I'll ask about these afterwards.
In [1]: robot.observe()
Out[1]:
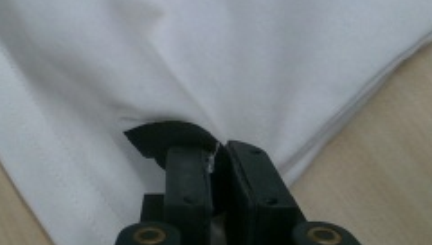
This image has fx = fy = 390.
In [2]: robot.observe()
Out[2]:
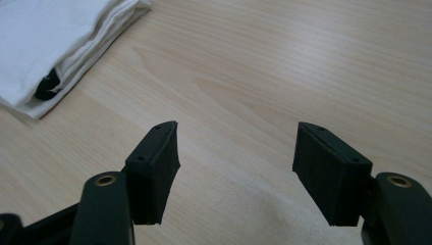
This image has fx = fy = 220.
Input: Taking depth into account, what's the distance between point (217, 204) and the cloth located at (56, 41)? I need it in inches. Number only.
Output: 8.2
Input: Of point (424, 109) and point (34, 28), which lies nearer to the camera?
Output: point (424, 109)
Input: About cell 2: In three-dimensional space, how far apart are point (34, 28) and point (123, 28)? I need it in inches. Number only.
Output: 3.2
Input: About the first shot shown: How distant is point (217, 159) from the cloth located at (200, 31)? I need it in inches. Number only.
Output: 1.8
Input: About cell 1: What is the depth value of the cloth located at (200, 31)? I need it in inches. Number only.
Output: 4.8
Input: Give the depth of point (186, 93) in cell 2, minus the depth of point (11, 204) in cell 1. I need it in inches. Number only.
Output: 4.0
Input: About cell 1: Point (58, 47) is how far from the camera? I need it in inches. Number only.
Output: 4.3
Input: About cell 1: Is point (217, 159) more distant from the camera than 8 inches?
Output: Nope.
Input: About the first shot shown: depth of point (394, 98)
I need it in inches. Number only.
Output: 5.5
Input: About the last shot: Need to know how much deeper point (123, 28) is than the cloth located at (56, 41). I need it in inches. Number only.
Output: 1.5
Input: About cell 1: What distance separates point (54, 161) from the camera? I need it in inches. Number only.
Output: 3.7
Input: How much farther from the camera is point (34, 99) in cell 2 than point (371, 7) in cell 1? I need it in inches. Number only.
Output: 2.4
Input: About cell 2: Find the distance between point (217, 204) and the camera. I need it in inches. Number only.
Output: 5.7
